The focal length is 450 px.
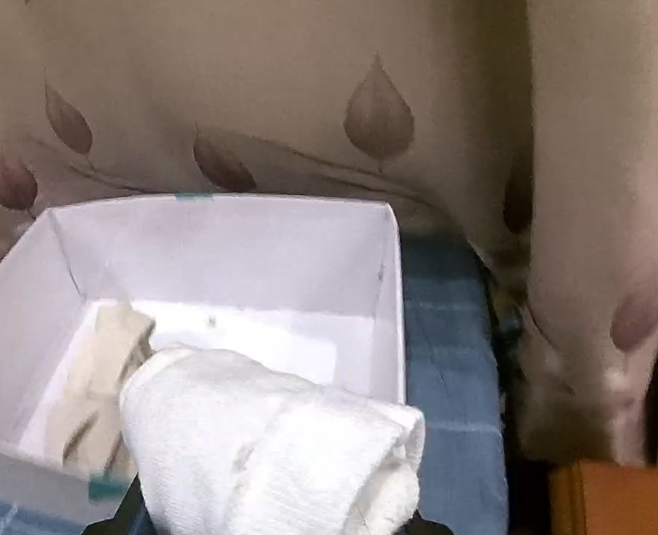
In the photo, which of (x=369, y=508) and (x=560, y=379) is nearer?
(x=369, y=508)

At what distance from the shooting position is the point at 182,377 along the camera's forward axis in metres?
0.101

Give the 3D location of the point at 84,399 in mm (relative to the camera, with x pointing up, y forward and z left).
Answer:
(-82, 254, 159)

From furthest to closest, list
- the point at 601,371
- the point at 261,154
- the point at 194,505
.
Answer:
the point at 261,154, the point at 601,371, the point at 194,505

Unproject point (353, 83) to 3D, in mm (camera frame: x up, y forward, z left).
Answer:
(143, 331, -22)

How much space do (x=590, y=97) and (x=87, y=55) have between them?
38.1 cm

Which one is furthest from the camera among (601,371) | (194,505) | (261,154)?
(261,154)

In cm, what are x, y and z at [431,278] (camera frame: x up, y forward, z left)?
(-0.9, 43.6, -10.0)

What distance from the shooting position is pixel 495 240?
0.429m

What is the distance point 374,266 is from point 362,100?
136 millimetres

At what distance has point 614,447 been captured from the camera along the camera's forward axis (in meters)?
0.364

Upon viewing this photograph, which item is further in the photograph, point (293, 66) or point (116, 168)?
point (116, 168)

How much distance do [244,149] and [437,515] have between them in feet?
1.099

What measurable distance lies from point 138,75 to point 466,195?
30.4cm

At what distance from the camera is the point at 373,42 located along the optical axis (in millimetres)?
306

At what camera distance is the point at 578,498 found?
9.25 inches

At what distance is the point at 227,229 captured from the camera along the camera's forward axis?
365 millimetres

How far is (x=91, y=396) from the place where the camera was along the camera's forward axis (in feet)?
0.843

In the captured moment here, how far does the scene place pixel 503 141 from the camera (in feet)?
1.138

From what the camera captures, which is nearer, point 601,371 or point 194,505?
point 194,505

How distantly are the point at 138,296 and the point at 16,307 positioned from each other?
12.4cm

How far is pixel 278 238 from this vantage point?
367 millimetres

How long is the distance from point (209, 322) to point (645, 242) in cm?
35.2
